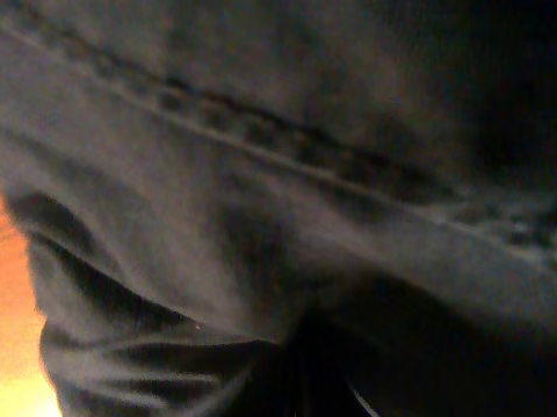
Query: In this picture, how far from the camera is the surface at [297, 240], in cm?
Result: 11.4 cm
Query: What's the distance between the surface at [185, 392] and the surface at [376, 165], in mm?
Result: 107 mm
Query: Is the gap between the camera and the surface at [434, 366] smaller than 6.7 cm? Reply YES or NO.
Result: NO
